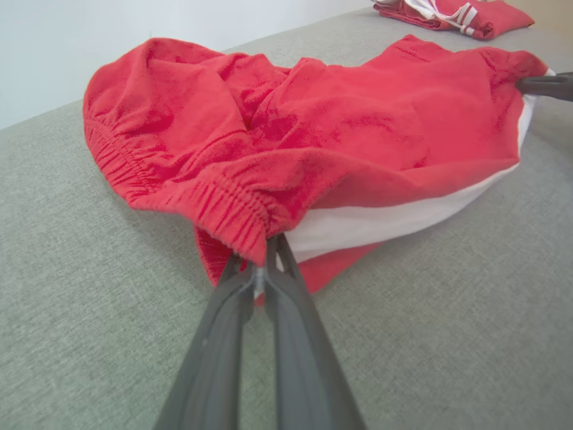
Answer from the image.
> Find the real distance, not the image one, between the spot at (273,45) and the spot at (516,321). Report lengths in metres. Leave out the unit.
0.374
> Find the real distance, not the image one, between the spot at (378,141) and the spot at (505,100). Report lengths in metres. Leave out the unit.
0.138
> Find the real distance, not the image one, between the spot at (160,74) and the spot at (362,386). Report lengths in metres. Leave out the unit.
0.209
